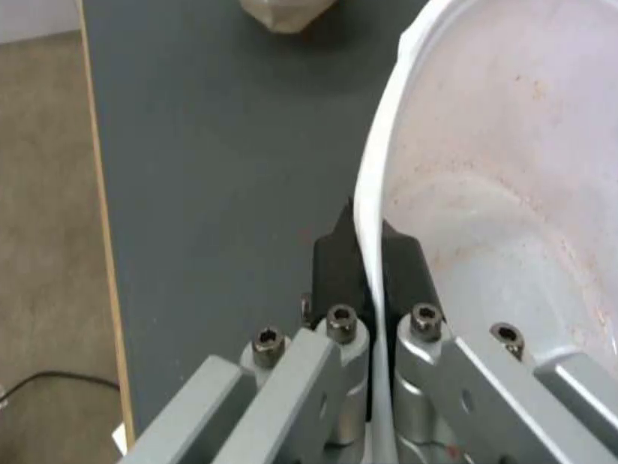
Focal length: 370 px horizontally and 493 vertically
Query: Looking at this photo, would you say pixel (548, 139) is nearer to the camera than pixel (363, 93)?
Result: Yes.
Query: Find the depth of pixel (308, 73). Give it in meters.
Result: 0.332
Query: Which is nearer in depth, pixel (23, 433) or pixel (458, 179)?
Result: pixel (458, 179)
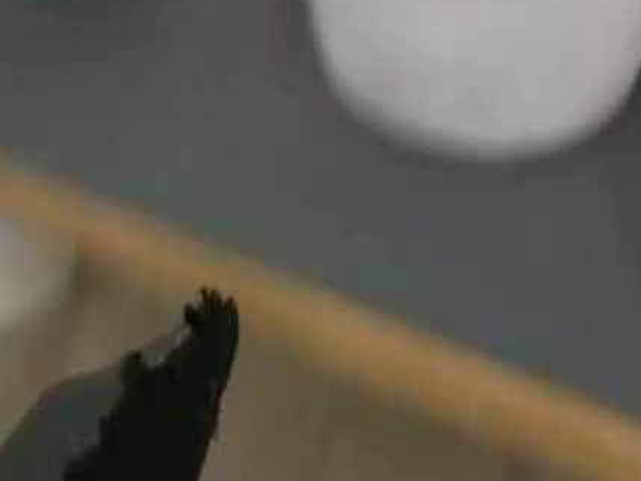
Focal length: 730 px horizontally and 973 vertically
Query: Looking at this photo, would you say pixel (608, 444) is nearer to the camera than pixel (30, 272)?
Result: Yes.
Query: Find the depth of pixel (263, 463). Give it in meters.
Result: 1.187
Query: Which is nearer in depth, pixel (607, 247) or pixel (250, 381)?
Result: pixel (607, 247)
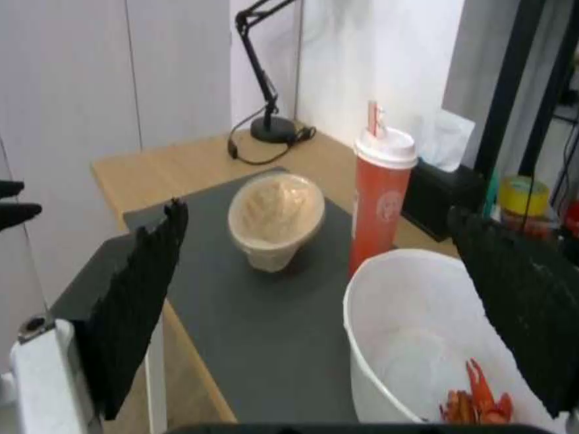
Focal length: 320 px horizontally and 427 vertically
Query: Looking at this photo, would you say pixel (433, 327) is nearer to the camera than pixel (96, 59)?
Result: Yes.
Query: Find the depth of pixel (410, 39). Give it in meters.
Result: 0.813
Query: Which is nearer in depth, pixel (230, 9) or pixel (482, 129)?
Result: pixel (482, 129)
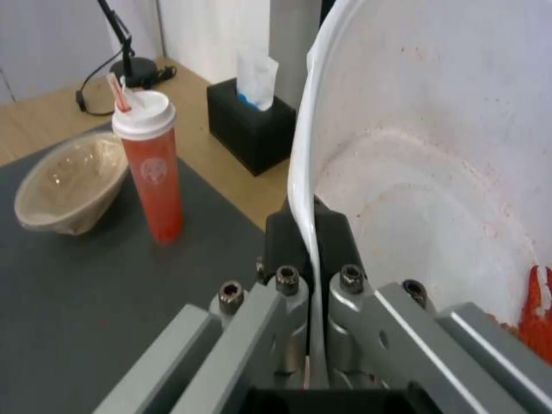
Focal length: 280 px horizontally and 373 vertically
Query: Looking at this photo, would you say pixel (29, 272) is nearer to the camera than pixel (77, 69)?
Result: Yes.
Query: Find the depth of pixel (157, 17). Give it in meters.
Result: 1.017
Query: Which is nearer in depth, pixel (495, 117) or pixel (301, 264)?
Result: pixel (301, 264)
